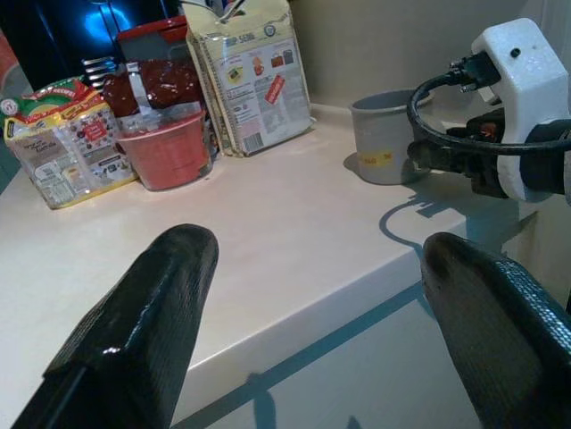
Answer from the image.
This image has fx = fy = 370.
I'd like the distance from the camera to the spot at pixel (351, 203).
35.6 cm
I'd like the distance from the camera to the spot at pixel (459, 198).
31.9 cm
I'd like the distance from the camera to the spot at pixel (194, 51).
50.3 cm
I'd like the distance from the camera to the spot at pixel (88, 178).
52.7 cm
